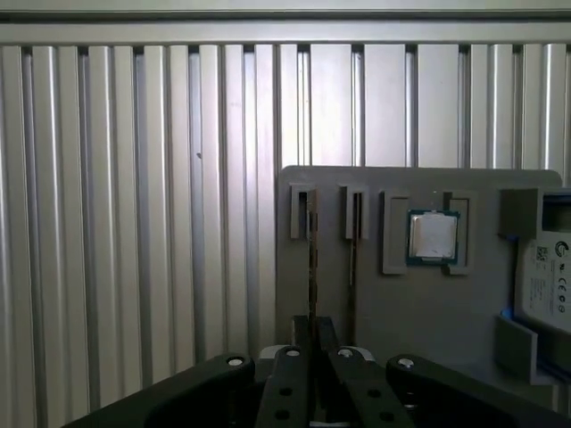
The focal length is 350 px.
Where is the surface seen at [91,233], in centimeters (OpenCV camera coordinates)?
(-14.1, 1.1, 25.5)

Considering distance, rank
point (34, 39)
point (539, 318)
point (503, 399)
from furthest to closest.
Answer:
point (34, 39)
point (539, 318)
point (503, 399)

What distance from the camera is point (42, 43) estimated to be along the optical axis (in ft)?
0.813

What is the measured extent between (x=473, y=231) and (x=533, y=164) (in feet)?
0.242

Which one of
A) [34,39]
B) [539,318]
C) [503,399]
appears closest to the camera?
[503,399]

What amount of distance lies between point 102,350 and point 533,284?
0.302 m

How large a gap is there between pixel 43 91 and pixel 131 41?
0.237 feet

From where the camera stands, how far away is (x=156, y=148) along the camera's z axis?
0.251 meters

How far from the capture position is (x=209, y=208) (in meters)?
0.253

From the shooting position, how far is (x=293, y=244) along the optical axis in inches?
9.68

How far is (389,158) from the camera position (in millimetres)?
253

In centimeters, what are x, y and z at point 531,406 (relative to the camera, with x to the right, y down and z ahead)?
(5.6, 4.3, 8.0)

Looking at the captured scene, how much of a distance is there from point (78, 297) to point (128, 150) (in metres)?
0.113

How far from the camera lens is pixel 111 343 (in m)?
0.256

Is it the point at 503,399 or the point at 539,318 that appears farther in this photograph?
the point at 539,318

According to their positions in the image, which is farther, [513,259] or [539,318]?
[513,259]

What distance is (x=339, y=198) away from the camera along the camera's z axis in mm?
244

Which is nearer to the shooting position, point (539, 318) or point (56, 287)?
point (539, 318)

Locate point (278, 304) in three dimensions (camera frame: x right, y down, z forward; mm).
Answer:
(-5, 61, 250)

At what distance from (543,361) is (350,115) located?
203 mm

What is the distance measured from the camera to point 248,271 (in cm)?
25.7

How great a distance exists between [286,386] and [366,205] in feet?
0.499

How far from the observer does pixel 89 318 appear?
0.843ft
